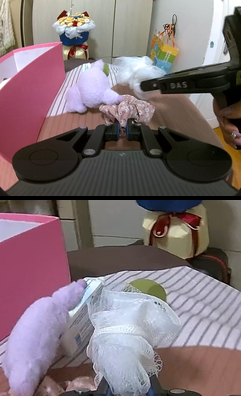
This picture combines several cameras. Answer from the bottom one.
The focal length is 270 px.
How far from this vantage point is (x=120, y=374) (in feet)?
0.399

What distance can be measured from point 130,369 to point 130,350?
0.011 m

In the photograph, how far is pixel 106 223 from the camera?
105.4cm

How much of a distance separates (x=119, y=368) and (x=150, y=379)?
1.5 centimetres

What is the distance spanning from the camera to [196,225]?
27.06 inches

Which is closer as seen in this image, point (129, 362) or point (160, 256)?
point (129, 362)

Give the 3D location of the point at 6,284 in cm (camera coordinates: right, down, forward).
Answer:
(-12.8, -1.7, 28.4)

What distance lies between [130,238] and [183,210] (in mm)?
384

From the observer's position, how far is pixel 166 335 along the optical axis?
14.8cm

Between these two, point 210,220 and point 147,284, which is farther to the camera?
point 210,220

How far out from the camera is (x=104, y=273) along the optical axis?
422 mm

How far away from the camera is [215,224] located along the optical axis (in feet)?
2.797

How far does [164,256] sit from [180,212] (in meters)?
0.254

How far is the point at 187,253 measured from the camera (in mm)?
741

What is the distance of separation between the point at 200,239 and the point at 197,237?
0.019m

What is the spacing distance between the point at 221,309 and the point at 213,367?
0.126m

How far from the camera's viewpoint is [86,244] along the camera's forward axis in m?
1.336

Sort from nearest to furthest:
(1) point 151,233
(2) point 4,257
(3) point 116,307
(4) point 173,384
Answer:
(3) point 116,307 → (4) point 173,384 → (2) point 4,257 → (1) point 151,233

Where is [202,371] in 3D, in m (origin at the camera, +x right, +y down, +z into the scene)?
(0.076, 0.068, 0.235)

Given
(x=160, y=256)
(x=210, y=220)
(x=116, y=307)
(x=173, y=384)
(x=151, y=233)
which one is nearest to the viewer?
(x=116, y=307)

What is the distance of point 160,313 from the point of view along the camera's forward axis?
0.149 m

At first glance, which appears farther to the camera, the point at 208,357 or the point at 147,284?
the point at 147,284

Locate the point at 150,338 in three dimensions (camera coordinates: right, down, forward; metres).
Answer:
(0.016, 0.022, 0.142)
